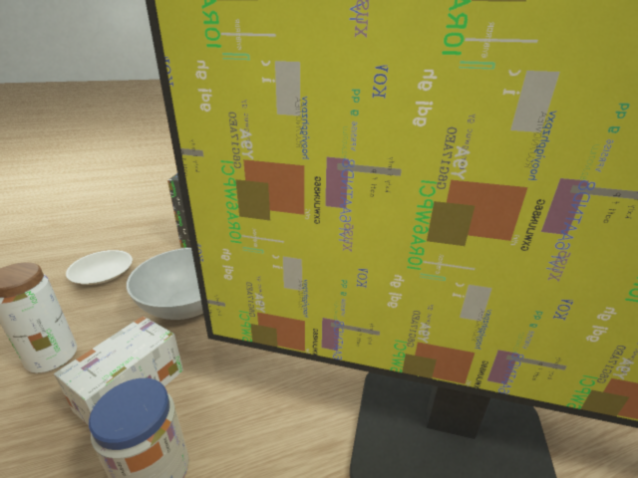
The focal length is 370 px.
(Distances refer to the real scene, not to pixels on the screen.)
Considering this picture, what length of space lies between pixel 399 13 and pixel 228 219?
220mm

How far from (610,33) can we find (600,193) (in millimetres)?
104

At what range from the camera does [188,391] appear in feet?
1.620

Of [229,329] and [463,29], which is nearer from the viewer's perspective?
[463,29]

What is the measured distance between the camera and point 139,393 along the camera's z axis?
0.359m

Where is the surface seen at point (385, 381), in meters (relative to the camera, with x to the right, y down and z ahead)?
(0.090, 0.195, 0.500)

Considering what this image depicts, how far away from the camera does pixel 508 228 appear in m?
0.290

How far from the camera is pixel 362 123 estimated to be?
10.98 inches

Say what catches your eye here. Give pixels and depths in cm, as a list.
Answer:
- bowl (99, 267): 73.5 cm
- jar (34, 318): 47.3 cm

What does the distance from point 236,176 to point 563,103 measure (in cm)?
25.2

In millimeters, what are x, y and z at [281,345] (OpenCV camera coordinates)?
(-43, 121, 420)

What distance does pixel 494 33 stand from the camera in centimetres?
23.2

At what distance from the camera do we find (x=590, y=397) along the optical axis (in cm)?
35.0

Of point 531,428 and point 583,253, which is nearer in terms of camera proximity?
point 583,253

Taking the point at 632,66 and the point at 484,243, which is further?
the point at 484,243

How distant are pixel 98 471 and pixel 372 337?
0.336 m

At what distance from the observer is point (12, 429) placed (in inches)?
17.49

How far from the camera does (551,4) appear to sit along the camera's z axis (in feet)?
0.717
